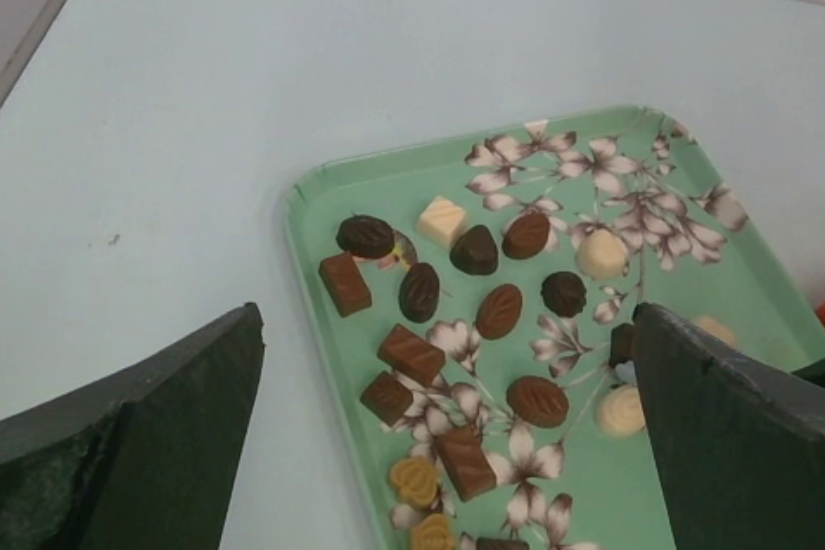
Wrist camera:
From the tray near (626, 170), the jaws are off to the left as seen in the photo.
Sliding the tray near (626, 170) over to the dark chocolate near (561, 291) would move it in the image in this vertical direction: down.
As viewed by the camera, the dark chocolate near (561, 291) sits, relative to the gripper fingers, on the right.
